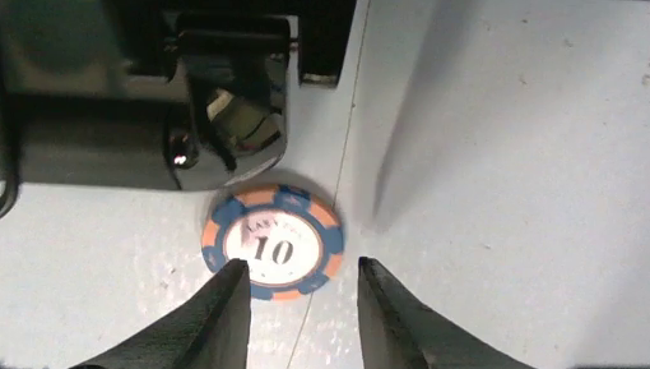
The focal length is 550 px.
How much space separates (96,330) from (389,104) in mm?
120

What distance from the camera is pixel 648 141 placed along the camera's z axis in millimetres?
140

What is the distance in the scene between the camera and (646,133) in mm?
139

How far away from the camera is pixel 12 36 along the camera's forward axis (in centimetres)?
12.5

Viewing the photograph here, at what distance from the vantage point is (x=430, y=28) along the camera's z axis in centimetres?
12.5

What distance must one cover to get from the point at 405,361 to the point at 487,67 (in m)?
0.078

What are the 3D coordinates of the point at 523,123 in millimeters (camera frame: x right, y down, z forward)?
(49, -15, 137)

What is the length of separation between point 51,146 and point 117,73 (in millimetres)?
25

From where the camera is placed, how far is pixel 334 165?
14.3 centimetres

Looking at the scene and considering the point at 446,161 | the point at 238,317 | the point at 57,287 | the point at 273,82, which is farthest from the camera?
the point at 57,287

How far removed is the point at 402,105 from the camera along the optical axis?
13.5cm

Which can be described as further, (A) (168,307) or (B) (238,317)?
(A) (168,307)

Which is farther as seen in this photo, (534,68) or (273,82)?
(534,68)

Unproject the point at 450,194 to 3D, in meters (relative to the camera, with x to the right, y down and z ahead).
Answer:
(0.033, 0.003, 0.148)

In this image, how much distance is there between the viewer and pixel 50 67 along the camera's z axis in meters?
0.128

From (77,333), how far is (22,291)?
23 millimetres

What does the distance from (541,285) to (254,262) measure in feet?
0.282

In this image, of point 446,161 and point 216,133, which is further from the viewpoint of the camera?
point 446,161

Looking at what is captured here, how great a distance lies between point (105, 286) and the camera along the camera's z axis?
166mm

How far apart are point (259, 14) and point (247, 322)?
76 mm

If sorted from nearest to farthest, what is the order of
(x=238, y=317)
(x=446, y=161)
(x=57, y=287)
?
(x=238, y=317)
(x=446, y=161)
(x=57, y=287)

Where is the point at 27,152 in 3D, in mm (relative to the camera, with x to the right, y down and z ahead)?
(-63, -7, 114)

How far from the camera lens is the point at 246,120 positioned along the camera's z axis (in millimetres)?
106
